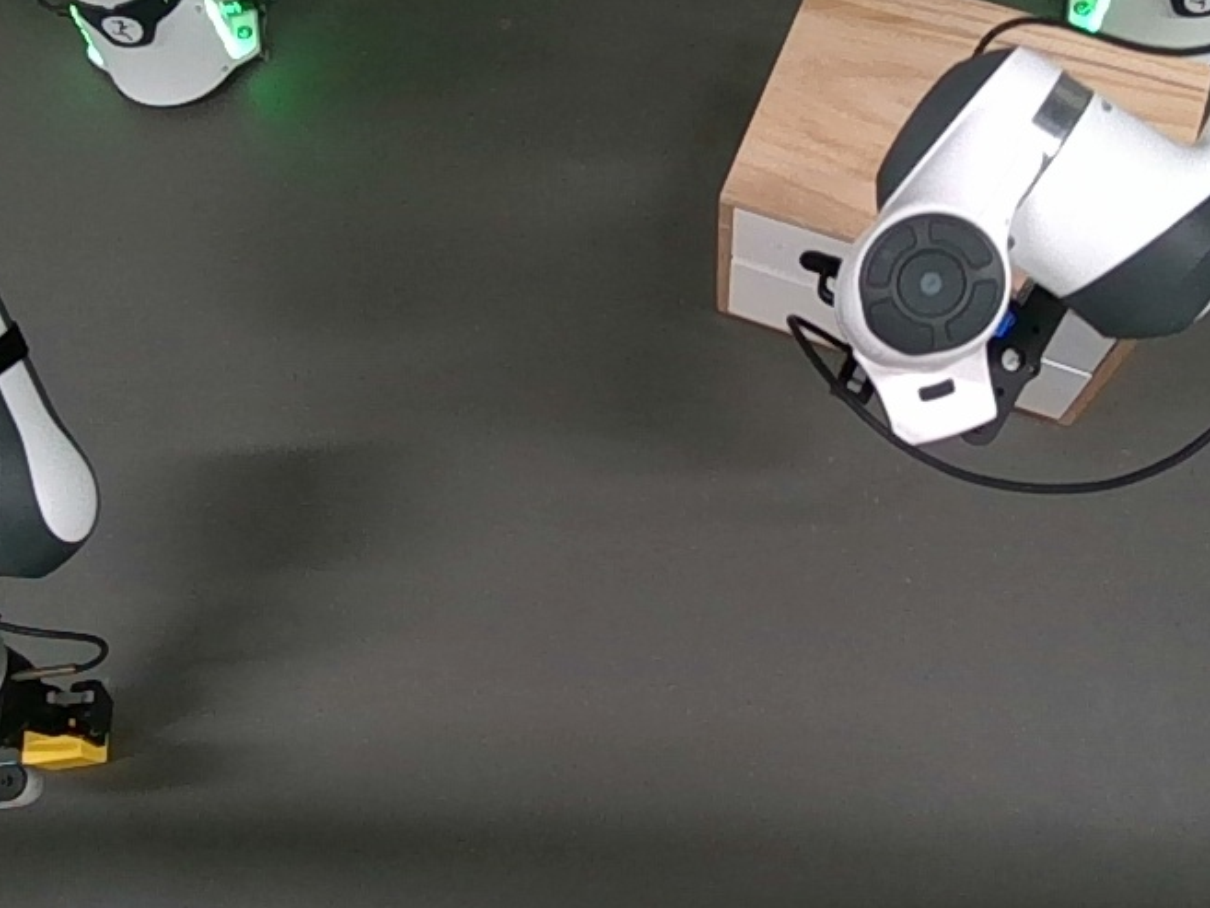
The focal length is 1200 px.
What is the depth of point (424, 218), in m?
1.208
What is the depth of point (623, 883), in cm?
98.2
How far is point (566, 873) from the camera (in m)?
0.985
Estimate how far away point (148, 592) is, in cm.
107.7
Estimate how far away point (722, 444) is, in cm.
111.1
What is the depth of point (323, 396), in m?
1.142
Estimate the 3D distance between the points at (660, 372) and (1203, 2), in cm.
61.7
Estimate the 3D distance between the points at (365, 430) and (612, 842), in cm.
43.7
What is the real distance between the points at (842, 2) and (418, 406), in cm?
52.3
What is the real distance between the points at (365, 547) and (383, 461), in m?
0.083
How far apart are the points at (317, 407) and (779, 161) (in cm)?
49.2
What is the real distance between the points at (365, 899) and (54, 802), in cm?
28.1
